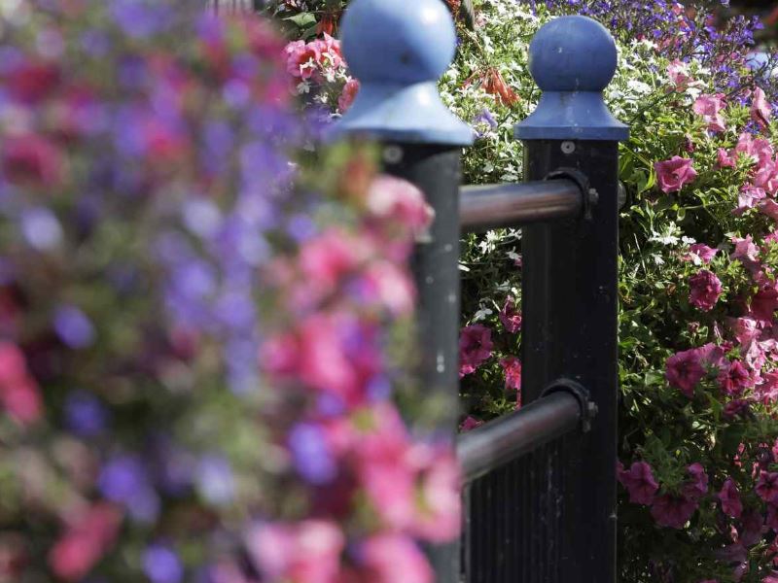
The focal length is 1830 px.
Compare the real-world size of the pink petunia flower at (437,495) and the blue painted post cap at (572,83). Which is larger?
=> The blue painted post cap.
Please check if the pink flower cluster at (665,500)'s width goes beyond 6 cm.
=> Yes.
How far would I have to move to get from the pink flower cluster at (665,500) to the pink petunia flower at (437,495) in a straight line?
=> Approximately 128 cm.
Find the distance between the pink flower cluster at (665,500) and the camera.
=> Approximately 222 cm.
How far is the blue painted post cap at (572,83) from me, looking through this camera?
=> Approximately 185 cm.
